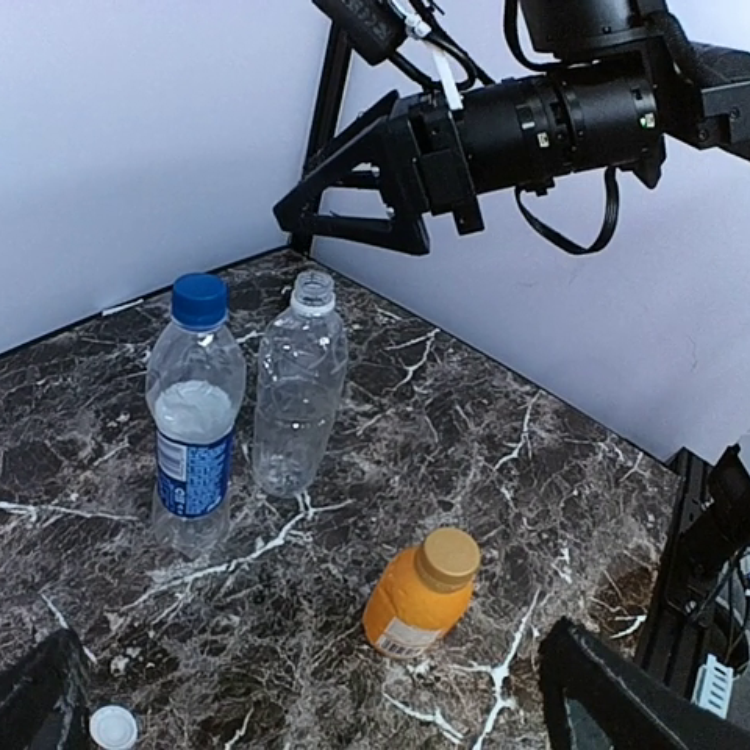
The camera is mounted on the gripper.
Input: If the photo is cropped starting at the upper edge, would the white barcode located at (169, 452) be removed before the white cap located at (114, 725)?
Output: yes
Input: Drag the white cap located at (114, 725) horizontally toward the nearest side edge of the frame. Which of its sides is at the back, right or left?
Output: right
